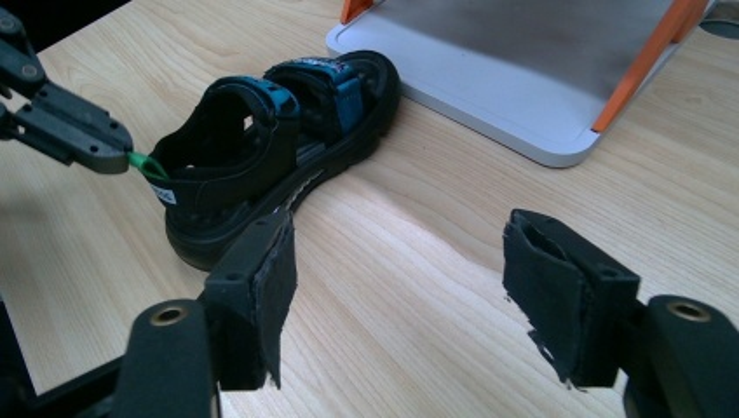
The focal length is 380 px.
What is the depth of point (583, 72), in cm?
26.9
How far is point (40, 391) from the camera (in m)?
0.219
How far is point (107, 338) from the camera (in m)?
0.230
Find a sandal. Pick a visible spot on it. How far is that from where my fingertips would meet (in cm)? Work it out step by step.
Where the fingertips would meet: at (398, 230), depth ≈ 11.2 cm
Sandal: at (277, 131), depth ≈ 21.2 cm
Forward = object depth − fingertip depth = 21.2 − 11.2 = 10.0 cm
Right of the fingertips ≈ -6.0 cm
Down from the fingertips ≈ -5.0 cm
Distance = √(forward² + right² + down²) = √(10.0² + (-6.0)² + (-5.0)²) = 12.7 cm
